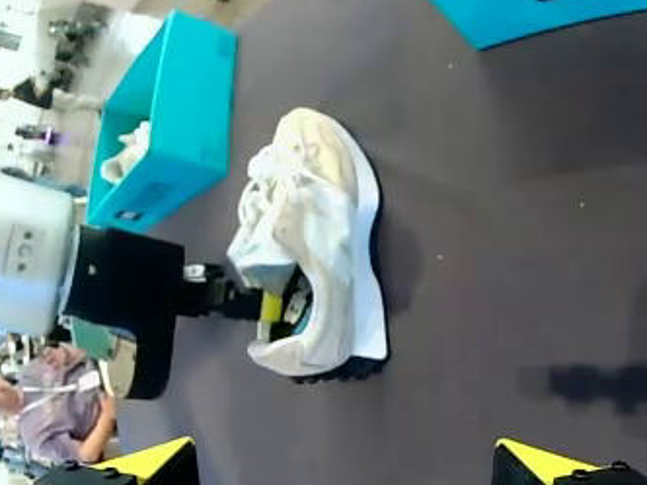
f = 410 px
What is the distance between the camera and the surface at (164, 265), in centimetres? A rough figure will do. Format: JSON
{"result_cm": 25}
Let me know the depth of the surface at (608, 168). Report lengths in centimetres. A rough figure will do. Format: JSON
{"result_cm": 25}
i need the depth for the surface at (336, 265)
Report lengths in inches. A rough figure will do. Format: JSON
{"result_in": 14}
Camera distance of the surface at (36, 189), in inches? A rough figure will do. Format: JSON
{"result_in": 8}
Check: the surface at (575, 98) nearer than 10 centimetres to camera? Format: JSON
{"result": false}
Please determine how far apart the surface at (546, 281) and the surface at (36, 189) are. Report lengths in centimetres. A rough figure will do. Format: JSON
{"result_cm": 36}
